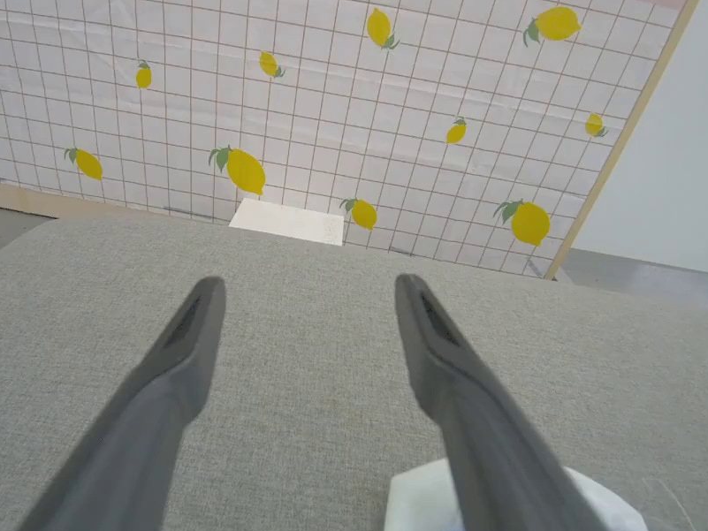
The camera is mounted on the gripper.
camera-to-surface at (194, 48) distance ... 735 mm
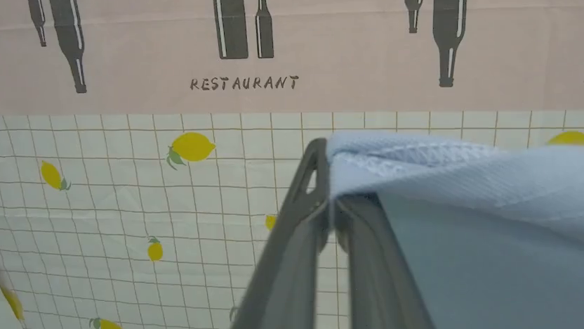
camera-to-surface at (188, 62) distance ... 539 mm
